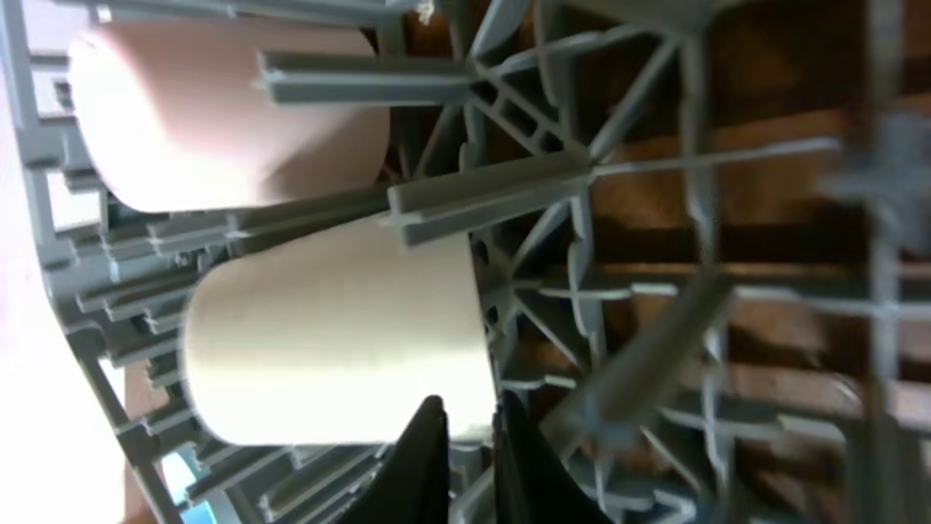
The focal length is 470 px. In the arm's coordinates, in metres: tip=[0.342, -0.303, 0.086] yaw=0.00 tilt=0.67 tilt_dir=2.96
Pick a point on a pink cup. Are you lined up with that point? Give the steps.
Pink cup: at (233, 118)
Spot straight below the gripper: (621, 300)
Gap right in the picture ≈ -0.094 m
Gap up in the picture ≈ 0.058 m
Picture right, in the arm's axes = (cos(yaw), sin(yaw)) = (cos(0.00), sin(0.00)) = (1.000, 0.000)
Picture up, in the arm's axes = (-sin(yaw), cos(yaw)) = (0.000, 1.000)
Move = gap right × picture right + gap up × picture up = -0.094 × (1.000, 0.000) + 0.058 × (0.000, 1.000) = (-0.094, 0.058) m
Target = tip + move = (0.342, -0.303) + (-0.094, 0.058) = (0.248, -0.245) m
Length of the move = √((-0.094)² + 0.058²) = 0.110 m
Lined up (within 0.02 m)? 0.110 ≥ 0.02, so no
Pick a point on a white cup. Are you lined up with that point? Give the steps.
White cup: at (335, 342)
Spot straight below the gripper: (621, 300)
Gap right in the picture ≈ -0.039 m
Gap up in the picture ≈ 0.007 m, after correcting for the viewing angle (in raw pixels, the point is below the landing spot)
Picture right, in the arm's axes = (cos(yaw), sin(yaw)) = (cos(0.00), sin(0.00)) = (1.000, 0.000)
Picture up, in the arm's axes = (-sin(yaw), cos(yaw)) = (0.000, 1.000)
Move = gap right × picture right + gap up × picture up = -0.039 × (1.000, 0.000) + 0.007 × (0.000, 1.000) = (-0.039, 0.007) m
Target = tip + move = (0.342, -0.303) + (-0.039, 0.007) = (0.303, -0.296) m
Length of the move = √((-0.039)² + 0.007²) = 0.040 m
Lined up (within 0.02 m)? 0.040 ≥ 0.02, so no
